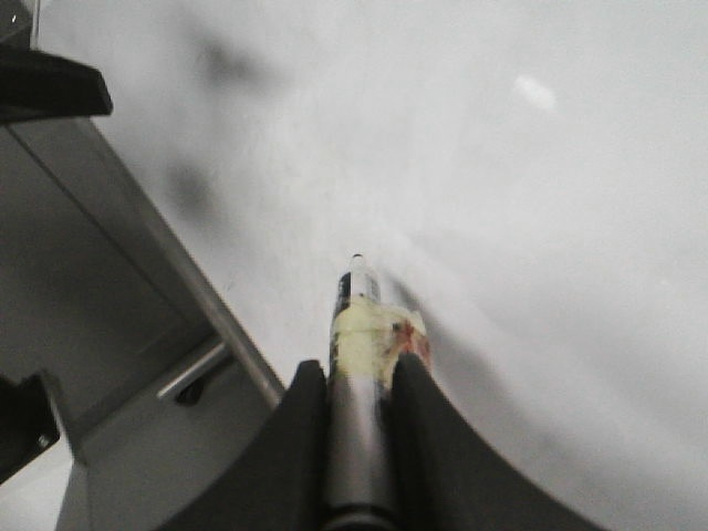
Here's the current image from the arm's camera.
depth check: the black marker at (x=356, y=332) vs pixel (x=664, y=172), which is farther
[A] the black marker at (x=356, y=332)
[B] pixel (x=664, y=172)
B
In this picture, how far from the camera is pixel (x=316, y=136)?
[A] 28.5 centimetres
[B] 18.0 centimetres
A
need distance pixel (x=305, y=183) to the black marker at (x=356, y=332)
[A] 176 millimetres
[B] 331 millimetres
A
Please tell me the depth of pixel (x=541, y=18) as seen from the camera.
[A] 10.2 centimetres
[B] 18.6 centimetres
B
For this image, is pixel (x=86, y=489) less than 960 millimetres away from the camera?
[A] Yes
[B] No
A
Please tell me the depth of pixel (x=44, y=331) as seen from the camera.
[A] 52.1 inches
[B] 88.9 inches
A
